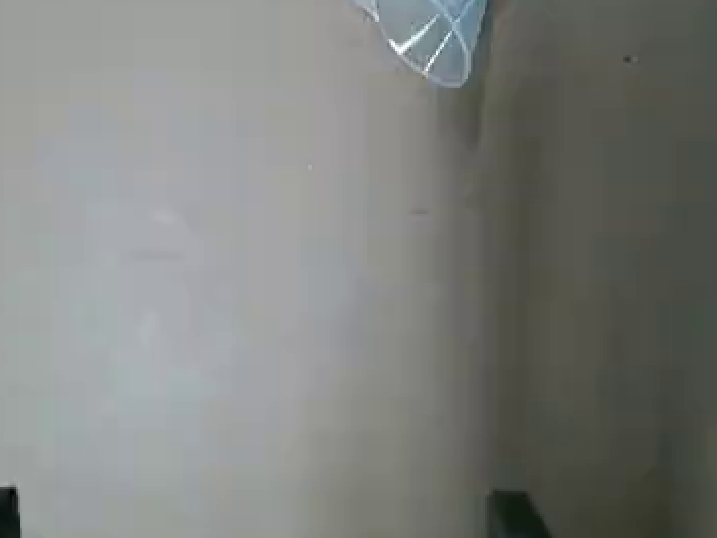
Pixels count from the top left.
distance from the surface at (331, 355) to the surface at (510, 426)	148 millimeters
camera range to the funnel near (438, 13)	551 millimeters
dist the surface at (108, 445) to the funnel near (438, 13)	407 millimeters
